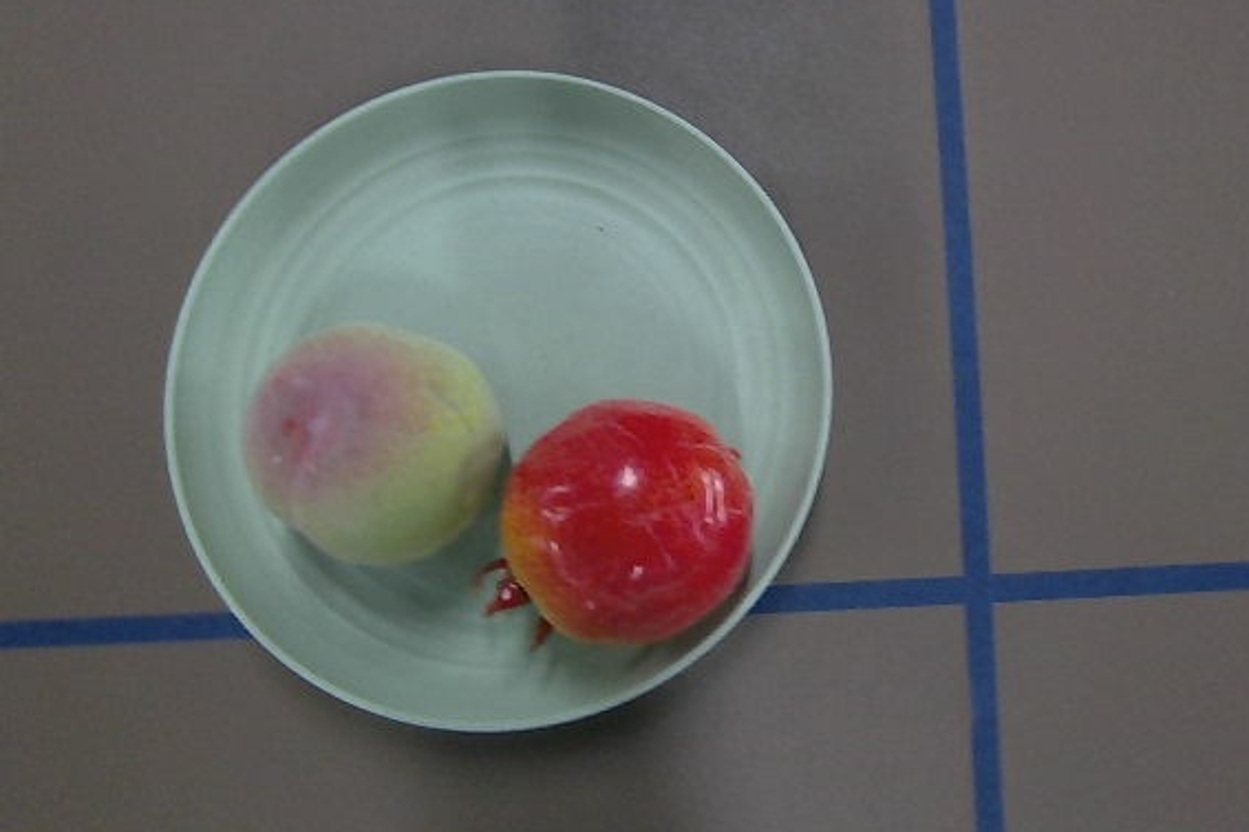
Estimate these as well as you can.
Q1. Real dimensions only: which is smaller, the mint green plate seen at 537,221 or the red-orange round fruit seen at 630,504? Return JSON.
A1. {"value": "red-orange round fruit"}

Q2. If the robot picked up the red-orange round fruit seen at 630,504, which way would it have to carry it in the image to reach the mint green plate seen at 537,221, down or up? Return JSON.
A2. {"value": "up"}

